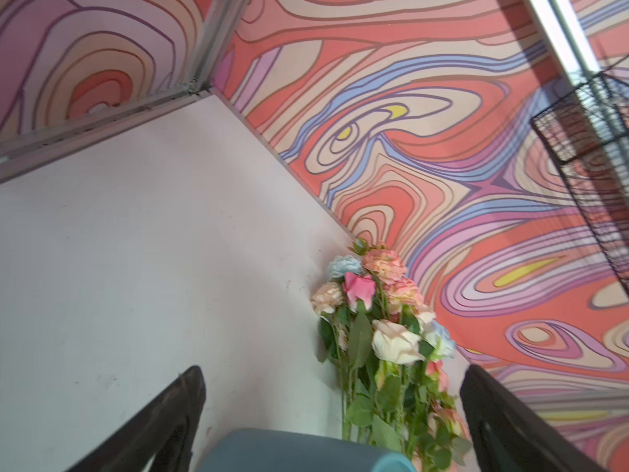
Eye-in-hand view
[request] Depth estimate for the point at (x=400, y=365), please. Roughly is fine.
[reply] around 39 centimeters
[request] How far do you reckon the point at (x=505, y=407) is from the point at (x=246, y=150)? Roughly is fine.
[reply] around 52 centimeters
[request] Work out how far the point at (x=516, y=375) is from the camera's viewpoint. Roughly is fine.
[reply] around 74 centimeters
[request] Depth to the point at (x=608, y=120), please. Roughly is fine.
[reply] around 34 centimeters
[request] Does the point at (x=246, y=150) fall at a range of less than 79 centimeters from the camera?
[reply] yes
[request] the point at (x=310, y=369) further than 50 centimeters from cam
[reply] no
